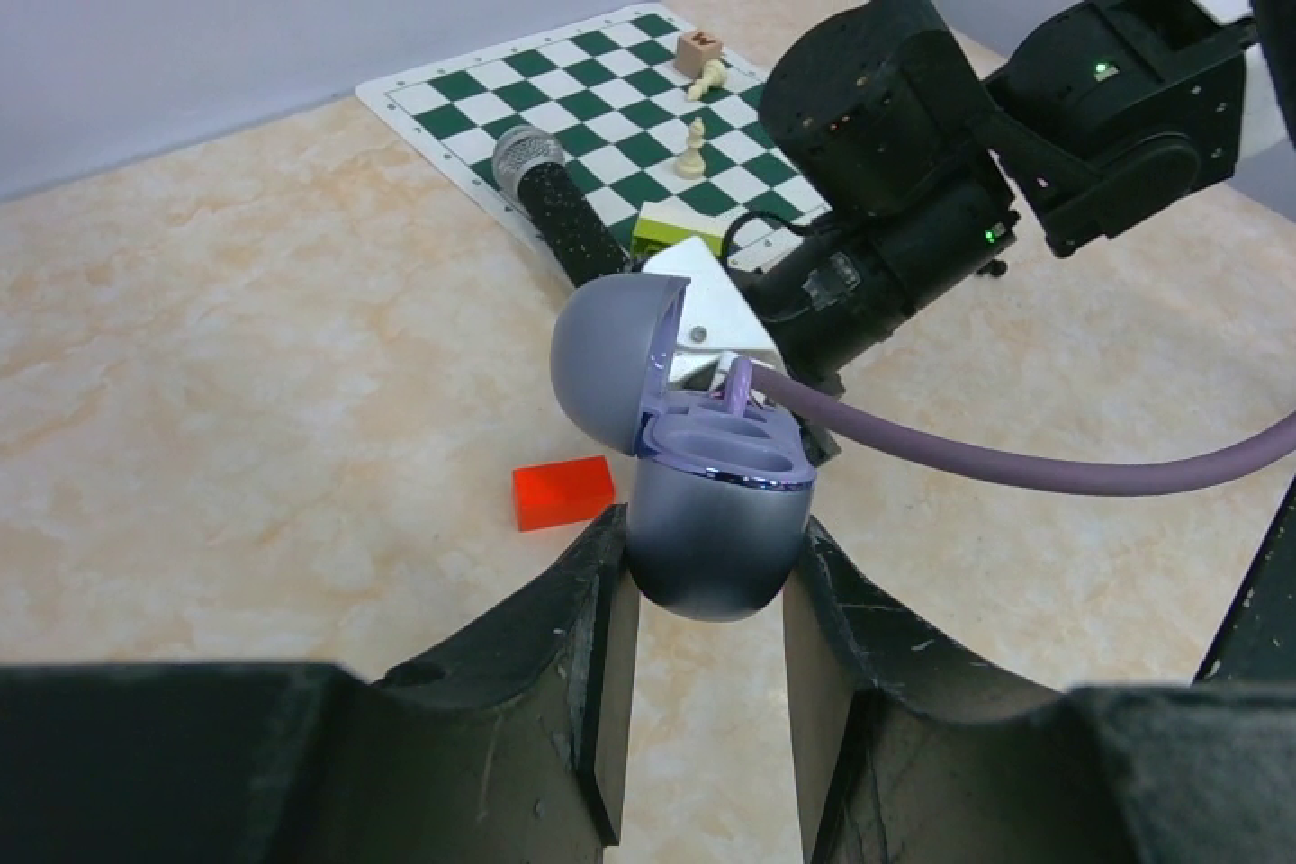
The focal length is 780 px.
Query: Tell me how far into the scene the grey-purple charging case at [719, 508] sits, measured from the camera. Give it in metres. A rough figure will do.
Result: 0.11 metres
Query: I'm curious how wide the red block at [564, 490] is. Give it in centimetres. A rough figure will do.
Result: 3 centimetres
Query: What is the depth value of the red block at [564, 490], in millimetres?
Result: 402 millimetres
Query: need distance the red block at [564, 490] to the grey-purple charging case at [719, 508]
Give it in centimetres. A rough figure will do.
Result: 31 centimetres
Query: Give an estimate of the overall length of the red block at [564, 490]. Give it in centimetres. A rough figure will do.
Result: 5 centimetres
